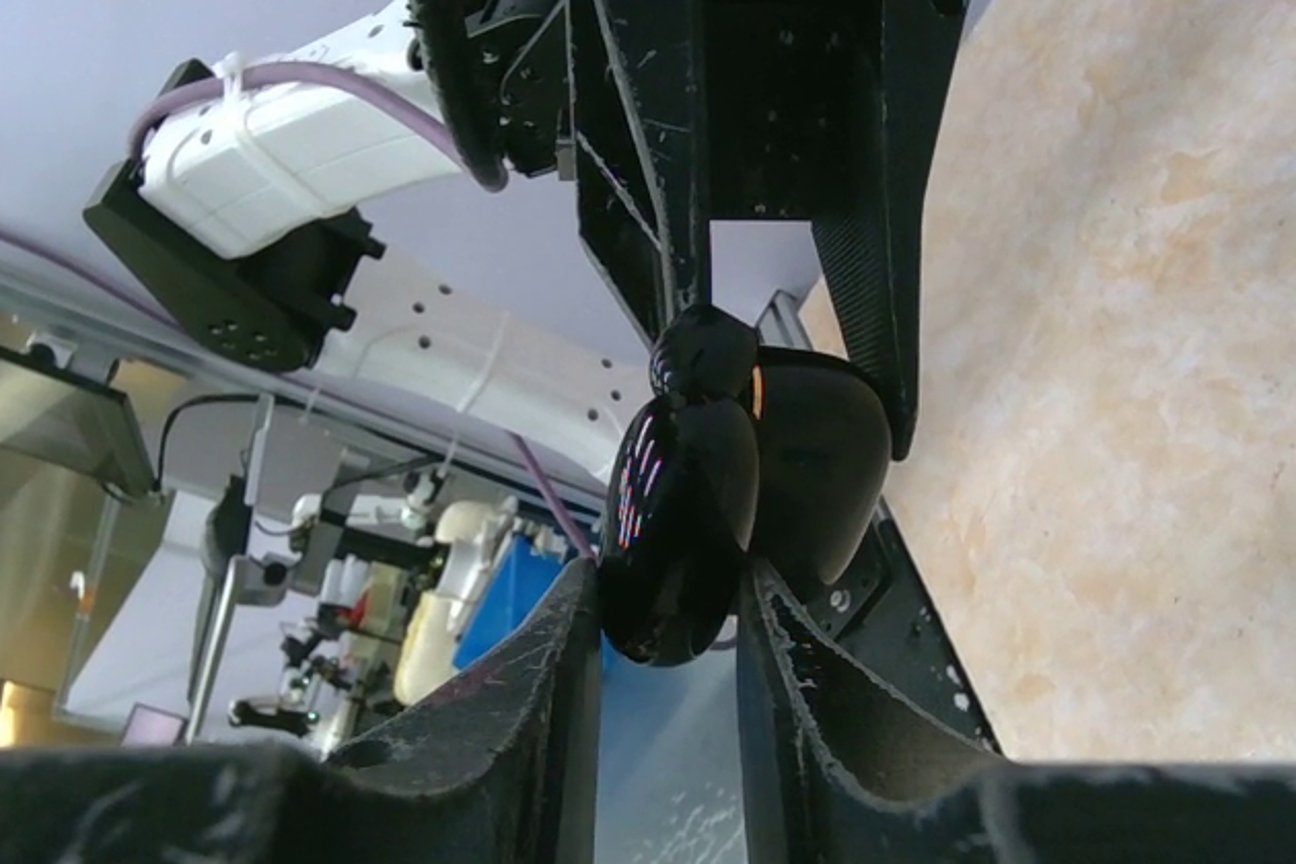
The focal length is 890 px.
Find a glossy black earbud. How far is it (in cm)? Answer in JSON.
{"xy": [684, 486], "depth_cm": 12.7}
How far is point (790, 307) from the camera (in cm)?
82.7
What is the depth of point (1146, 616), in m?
0.364
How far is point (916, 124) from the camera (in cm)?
15.4
